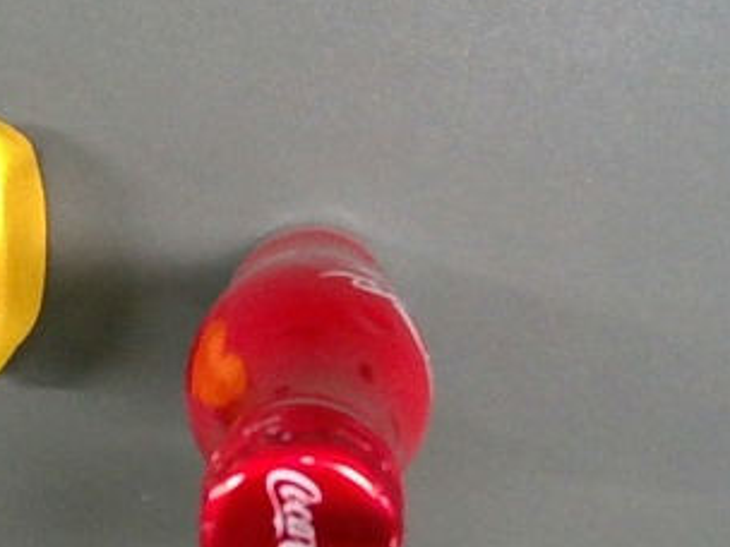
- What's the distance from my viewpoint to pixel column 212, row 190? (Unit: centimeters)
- 28.4 centimeters
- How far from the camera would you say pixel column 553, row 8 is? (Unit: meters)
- 0.279 meters
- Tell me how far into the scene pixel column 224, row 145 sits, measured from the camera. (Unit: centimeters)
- 28.2 centimeters
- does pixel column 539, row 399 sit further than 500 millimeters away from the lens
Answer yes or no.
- no
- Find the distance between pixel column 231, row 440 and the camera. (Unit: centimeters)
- 13.4 centimeters
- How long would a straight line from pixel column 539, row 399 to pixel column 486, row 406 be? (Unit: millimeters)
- 17 millimeters
